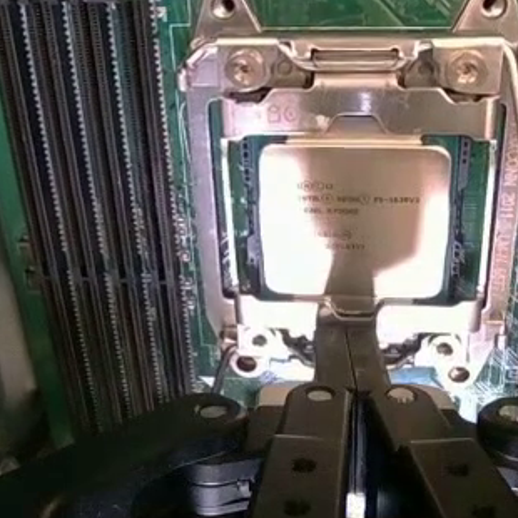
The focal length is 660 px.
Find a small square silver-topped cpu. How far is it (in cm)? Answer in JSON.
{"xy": [351, 211], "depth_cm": 14.9}
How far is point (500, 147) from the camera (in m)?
0.145
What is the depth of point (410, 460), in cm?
8.7
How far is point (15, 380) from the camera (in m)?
0.189
